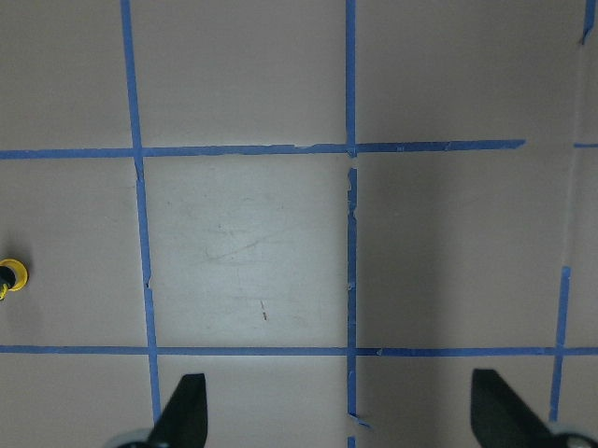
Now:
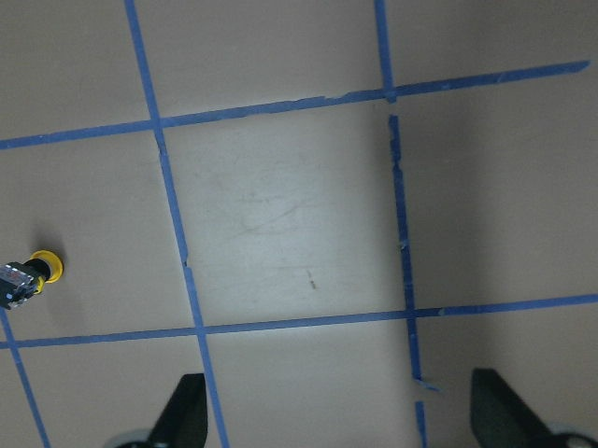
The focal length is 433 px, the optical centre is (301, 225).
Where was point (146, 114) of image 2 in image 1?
[129, 142]
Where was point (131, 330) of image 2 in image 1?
[85, 345]
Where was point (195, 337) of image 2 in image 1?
[147, 357]
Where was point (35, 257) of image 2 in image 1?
[3, 264]
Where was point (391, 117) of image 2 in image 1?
[350, 169]
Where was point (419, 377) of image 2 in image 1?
[353, 413]
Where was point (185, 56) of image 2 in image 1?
[172, 96]
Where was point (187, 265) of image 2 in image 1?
[148, 286]
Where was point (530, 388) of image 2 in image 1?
[458, 433]
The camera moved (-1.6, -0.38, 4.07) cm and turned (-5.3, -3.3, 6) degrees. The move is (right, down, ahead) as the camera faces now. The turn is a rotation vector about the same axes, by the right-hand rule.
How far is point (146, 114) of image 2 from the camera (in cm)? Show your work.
Same point in image 1: (129, 142)
Lens distortion: small
Without the rotation = (129, 142) rotated by (5.3, 3.3, -6) degrees = (144, 119)
Shift in y = 119 − 114 = 5 px, too small to triangulate
Depth ≈ 44.9 cm
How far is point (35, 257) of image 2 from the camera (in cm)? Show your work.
Same point in image 1: (3, 264)
Lens distortion: small
Without the rotation = (3, 264) rotated by (5.3, 3.3, -6) degrees = (44, 252)
Shift in x = 44 − 35 = 9 px, too small to triangulate
Depth ≈ 49.0 cm
